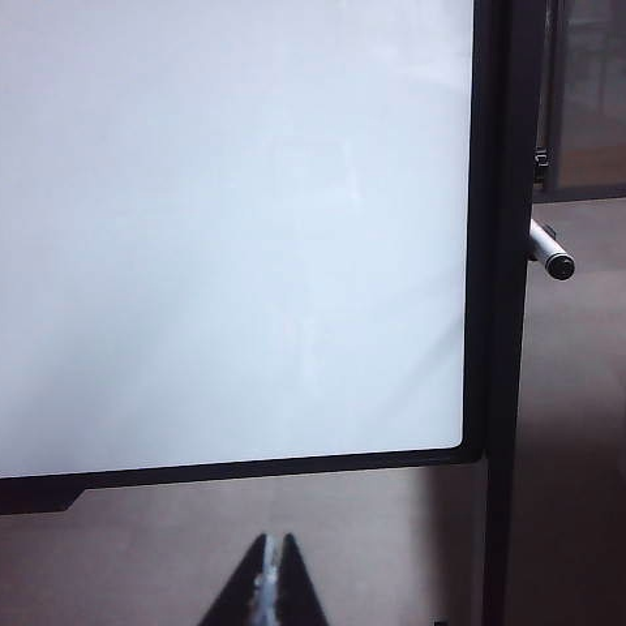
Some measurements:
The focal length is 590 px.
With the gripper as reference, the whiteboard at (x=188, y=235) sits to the left.
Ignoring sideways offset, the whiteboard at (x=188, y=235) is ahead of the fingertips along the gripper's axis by 11.9 in.
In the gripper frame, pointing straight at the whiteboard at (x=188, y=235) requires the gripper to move down.
